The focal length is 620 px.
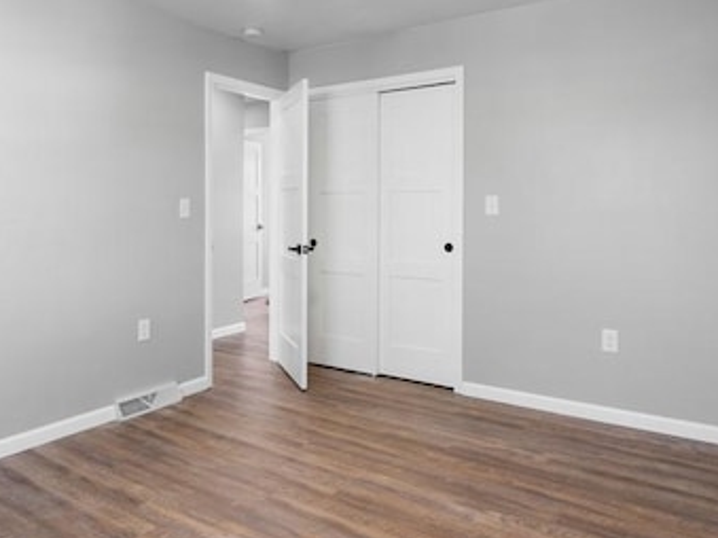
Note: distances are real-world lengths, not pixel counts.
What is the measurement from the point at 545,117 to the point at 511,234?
75 centimetres

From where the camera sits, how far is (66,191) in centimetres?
324

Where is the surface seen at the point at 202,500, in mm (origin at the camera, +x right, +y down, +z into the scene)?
(-679, 975, 2709)

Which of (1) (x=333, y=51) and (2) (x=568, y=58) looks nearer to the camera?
(2) (x=568, y=58)

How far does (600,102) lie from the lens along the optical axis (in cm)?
371

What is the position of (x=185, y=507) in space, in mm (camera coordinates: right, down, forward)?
(-735, 981, 2645)

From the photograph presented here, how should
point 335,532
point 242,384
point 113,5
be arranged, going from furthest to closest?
point 242,384, point 113,5, point 335,532

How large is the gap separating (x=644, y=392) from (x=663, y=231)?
91 cm

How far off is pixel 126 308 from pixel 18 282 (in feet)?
2.34

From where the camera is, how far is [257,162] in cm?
780

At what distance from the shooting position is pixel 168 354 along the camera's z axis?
3.97m

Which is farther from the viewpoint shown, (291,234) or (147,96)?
(291,234)

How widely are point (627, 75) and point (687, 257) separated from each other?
106cm

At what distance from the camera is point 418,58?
4.28m

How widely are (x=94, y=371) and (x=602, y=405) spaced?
294cm

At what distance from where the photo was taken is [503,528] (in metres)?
2.59

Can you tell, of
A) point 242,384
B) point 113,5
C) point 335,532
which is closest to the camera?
point 335,532

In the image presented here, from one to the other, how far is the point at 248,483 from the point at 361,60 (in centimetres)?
305

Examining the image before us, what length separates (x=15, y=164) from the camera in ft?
9.77

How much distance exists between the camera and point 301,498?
2769 mm

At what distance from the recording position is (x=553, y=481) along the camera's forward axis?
9.95 ft

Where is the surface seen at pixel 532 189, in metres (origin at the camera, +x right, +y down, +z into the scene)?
(1.06, -0.51, 3.95)

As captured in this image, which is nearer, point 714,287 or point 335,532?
point 335,532
